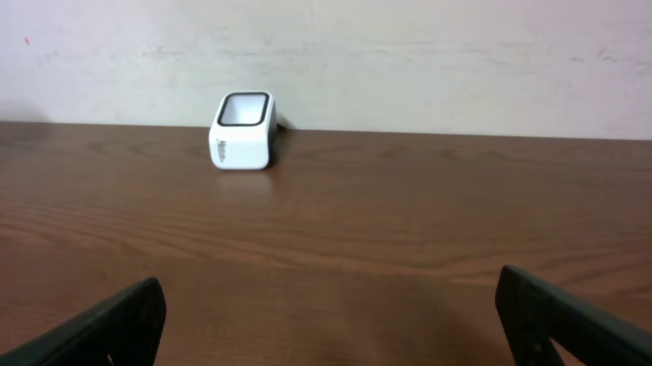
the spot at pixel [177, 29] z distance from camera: 55.3 centimeters
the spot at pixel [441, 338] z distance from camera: 25.9 centimeters
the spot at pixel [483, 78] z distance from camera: 52.6 centimeters
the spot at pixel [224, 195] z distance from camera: 44.0 centimeters
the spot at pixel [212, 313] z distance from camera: 28.4 centimeters
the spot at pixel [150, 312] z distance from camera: 8.6 centimeters
